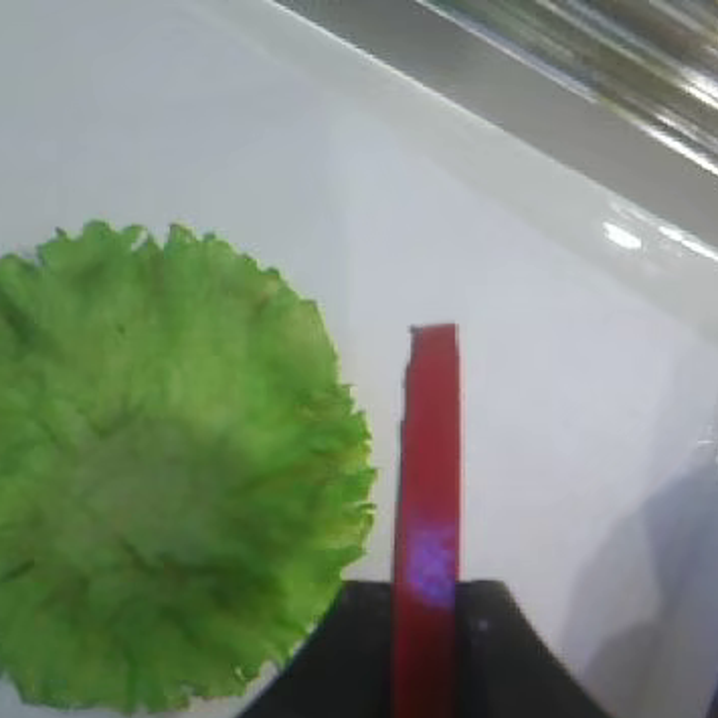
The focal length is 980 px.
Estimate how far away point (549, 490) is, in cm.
28.3
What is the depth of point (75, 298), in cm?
23.0
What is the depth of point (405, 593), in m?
0.109
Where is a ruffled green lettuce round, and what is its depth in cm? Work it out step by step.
Pixel: (120, 470)
Endpoints: (107, 703), (132, 227)
Apparent size = √((132 - 107)² + (703 - 227)²) = 477 px
True size ≈ 11.1 cm
Distance from the camera = focal length · true size / apparent size = 980 · 11.1 / 477 = 22.8 cm
